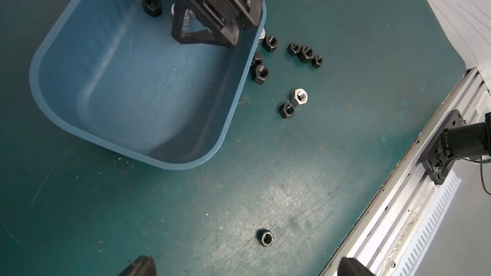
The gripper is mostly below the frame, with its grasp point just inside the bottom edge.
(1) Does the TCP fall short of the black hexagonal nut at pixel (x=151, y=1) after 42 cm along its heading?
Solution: No.
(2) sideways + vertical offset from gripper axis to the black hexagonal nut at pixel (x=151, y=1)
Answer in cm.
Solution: Move 11.9 cm to the left and 13.6 cm up.
